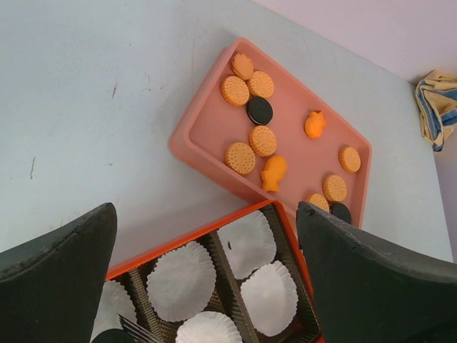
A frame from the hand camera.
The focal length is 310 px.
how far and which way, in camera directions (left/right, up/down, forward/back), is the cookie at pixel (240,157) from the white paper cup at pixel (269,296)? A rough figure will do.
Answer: 0.04 metres to the left; 0.20 metres up; 0.00 metres forward
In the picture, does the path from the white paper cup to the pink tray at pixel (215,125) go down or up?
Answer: up
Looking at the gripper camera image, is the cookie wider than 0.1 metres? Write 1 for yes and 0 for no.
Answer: 0
